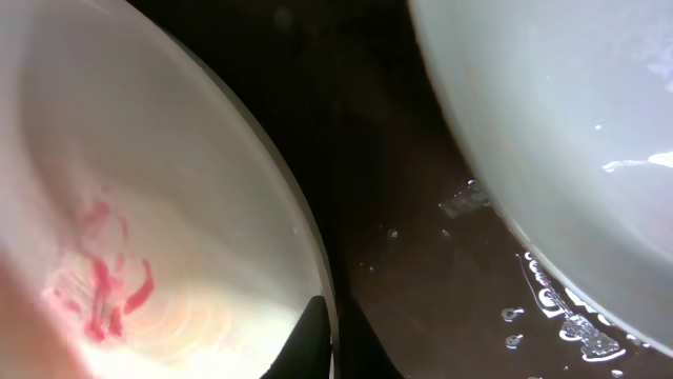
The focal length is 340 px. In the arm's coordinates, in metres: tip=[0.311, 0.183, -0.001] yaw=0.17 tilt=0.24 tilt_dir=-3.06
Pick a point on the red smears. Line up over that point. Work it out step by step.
Red smears: at (105, 288)
Spot straight below the gripper: (337, 300)
Error right in the image ~ -0.088 m
Error up in the image ~ -0.013 m (measured in the arm's xy plane; from this camera angle, the point appears above the landing spot)
Image right, in the arm's axes = (cos(yaw), sin(yaw)) = (cos(0.17), sin(0.17)) = (0.986, 0.169)
Image up, in the arm's axes = (-sin(yaw), cos(yaw)) = (-0.169, 0.986)
Move = error right * image right + error up * image up = -0.088 * (0.986, 0.169) + (-0.013) * (-0.169, 0.986) = (-0.085, -0.028) m
New position = tip + move = (0.311, 0.183) + (-0.085, -0.028) = (0.226, 0.155) m
Length of the move = sqrt((-0.085)**2 + (-0.028)**2) = 0.089 m
Lined up already (within 0.02 m)? 0.089 >= 0.02, so no
